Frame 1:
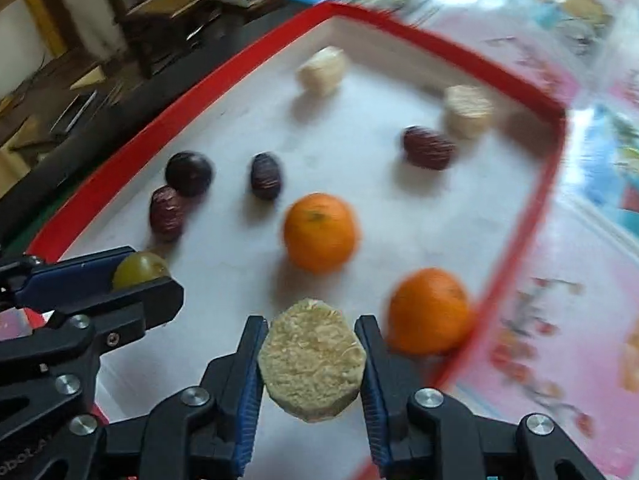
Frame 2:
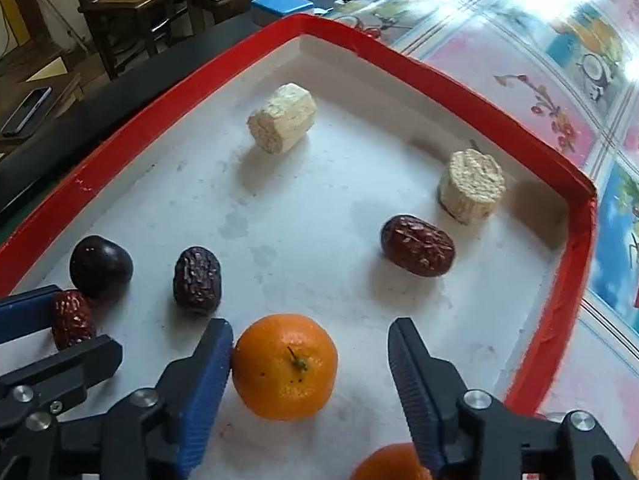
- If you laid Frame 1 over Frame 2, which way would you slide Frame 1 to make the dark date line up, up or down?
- down
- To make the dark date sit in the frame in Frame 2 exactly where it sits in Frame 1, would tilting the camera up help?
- no
